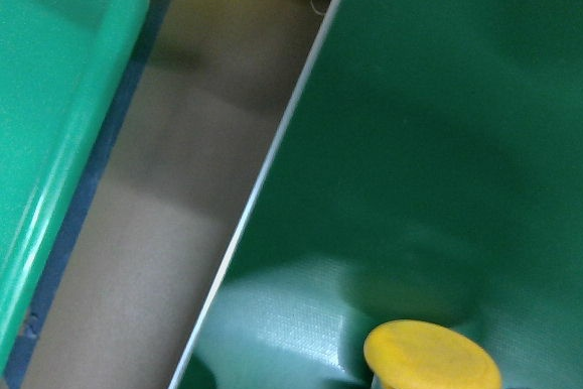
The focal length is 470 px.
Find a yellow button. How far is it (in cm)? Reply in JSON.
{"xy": [428, 364], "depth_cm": 13.3}
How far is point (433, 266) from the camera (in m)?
0.143
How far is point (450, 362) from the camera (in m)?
0.135
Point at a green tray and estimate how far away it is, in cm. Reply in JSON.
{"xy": [65, 41], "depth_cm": 17.8}
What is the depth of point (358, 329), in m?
0.146
